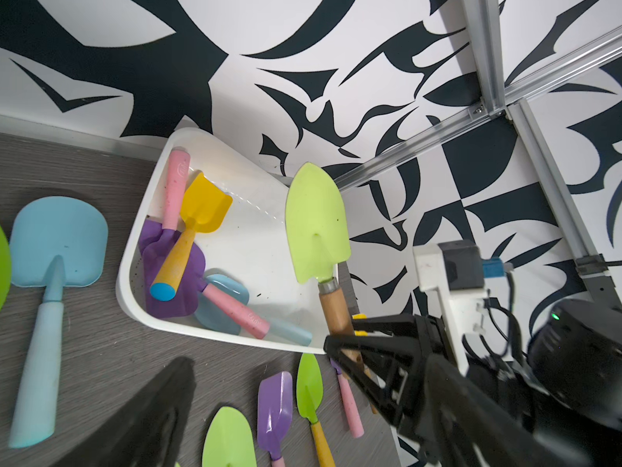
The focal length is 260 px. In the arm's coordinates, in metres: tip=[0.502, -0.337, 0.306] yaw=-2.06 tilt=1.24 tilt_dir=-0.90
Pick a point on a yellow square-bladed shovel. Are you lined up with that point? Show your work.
Yellow square-bladed shovel: at (201, 209)
Where the gripper would land, going straight down: (83, 395)
Error right in the image ≈ 0.052 m
Error up in the image ≈ 0.218 m
Image right, in the arm's axes = (cos(yaw), sin(yaw)) = (cos(-2.06), sin(-2.06)) = (-0.470, -0.883)
Image up, in the arm's axes = (-sin(yaw), cos(yaw)) = (0.883, -0.470)
Move = error right × image right + error up × image up = 0.052 × (-0.470, -0.883) + 0.218 × (0.883, -0.470) = (0.168, -0.148) m
Goal = tip + move = (0.502, -0.337) + (0.168, -0.148) = (0.670, -0.485) m
Length of the move = √(0.168² + (-0.148)²) = 0.224 m
Lined up (within 0.02 m)? 0.224 ≥ 0.02, so no
